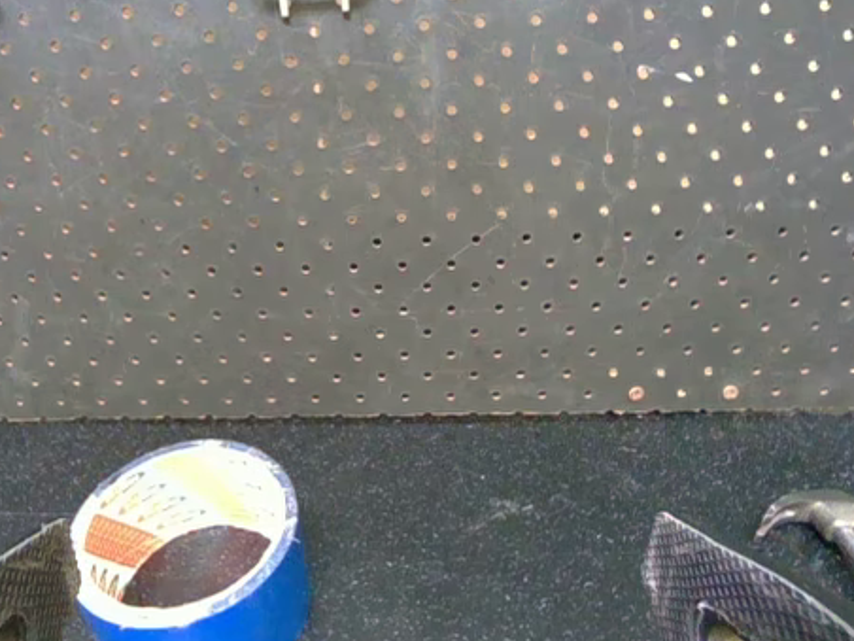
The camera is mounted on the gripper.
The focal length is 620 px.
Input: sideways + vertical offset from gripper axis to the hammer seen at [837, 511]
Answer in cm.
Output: It's 20.5 centimetres right and 12.0 centimetres down in the gripper's frame.
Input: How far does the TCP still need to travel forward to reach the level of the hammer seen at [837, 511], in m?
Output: It's 0.129 metres.
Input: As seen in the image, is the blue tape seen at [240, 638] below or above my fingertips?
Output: The blue tape seen at [240, 638] appears below the fingertips in the image.
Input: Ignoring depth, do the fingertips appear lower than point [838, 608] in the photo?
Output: No.
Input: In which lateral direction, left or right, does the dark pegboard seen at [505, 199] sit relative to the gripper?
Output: Should be right.
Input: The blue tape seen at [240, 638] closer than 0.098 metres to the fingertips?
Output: no
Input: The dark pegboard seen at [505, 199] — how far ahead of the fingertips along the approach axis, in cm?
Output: Something like 23.5 centimetres.
